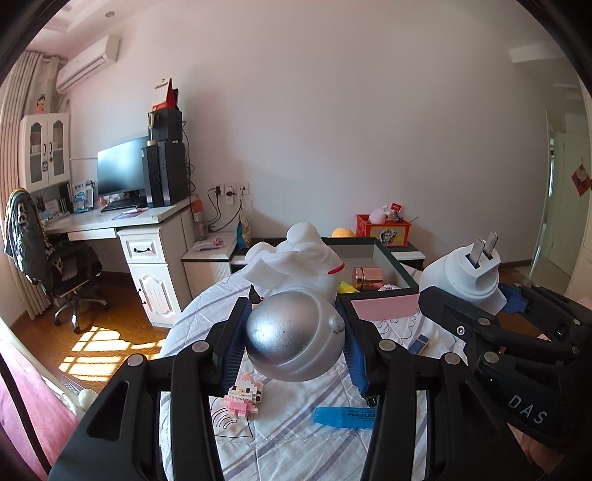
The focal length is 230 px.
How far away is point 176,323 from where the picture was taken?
0.340 m

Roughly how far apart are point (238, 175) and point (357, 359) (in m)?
1.498

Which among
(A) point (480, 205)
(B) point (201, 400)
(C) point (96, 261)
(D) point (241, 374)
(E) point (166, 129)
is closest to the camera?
(B) point (201, 400)

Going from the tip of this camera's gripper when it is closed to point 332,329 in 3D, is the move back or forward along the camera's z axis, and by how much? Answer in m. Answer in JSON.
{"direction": "back", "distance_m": 0.049}

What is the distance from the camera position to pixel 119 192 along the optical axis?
127.7 centimetres

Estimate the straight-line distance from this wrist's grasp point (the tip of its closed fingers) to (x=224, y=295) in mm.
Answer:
326

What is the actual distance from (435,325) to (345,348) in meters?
0.329

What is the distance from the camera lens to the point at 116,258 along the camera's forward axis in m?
1.671

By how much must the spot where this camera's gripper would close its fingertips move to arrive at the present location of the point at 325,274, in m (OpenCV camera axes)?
(0.016, -0.021, -0.030)

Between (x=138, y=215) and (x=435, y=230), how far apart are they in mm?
2095

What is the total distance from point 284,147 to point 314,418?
4.723 ft

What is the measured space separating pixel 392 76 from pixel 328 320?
1797 mm

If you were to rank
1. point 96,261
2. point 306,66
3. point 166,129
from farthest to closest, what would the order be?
1. point 96,261
2. point 306,66
3. point 166,129

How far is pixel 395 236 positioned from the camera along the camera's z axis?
1383mm

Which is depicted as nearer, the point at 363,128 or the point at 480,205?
the point at 363,128

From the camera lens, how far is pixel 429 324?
0.320 m

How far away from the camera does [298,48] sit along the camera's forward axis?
44.16 inches

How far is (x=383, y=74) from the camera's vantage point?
118.6cm

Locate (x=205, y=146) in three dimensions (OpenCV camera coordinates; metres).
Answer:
(-0.573, -0.654, 1.355)

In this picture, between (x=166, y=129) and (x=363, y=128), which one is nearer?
(x=166, y=129)

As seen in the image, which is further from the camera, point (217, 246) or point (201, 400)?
point (217, 246)

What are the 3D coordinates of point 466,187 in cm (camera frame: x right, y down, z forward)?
(149.0, -48.0, 147.0)

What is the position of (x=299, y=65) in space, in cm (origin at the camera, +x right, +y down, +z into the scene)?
(5.4, -118.6, 117.3)

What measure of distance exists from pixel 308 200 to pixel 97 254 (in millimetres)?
2076

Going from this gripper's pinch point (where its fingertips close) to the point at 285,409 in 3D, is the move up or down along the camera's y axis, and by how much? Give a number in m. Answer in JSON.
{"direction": "down", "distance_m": 0.152}

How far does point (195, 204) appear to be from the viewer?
138.3 cm

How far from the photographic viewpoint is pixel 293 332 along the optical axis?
0.079 metres
